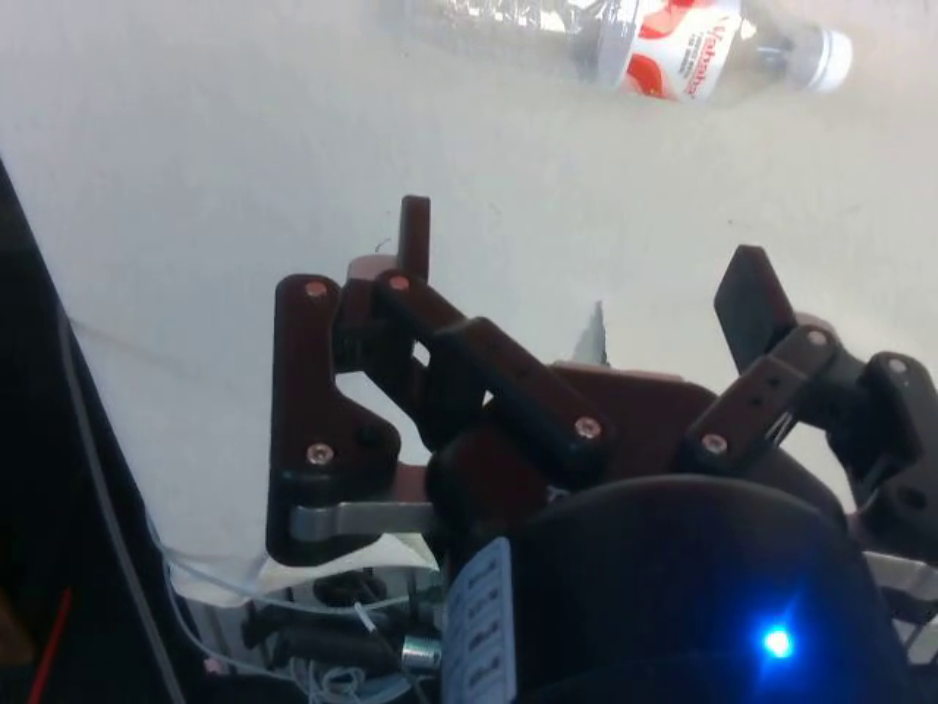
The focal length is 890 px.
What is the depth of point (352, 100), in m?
0.517
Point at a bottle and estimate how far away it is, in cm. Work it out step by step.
Position in the image: (671, 50)
Edge pixels: (452, 51), (852, 51)
Size in pixels = 852 - 452 = 400 px
Physical size ≈ 20.9 cm
Depth = focal length × physical size / size in pixels = 890 × 20.9 / 400 = 46.5 cm
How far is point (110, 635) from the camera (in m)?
1.082
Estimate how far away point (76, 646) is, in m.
1.071
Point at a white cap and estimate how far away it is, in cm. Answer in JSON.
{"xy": [836, 62], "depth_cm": 45.9}
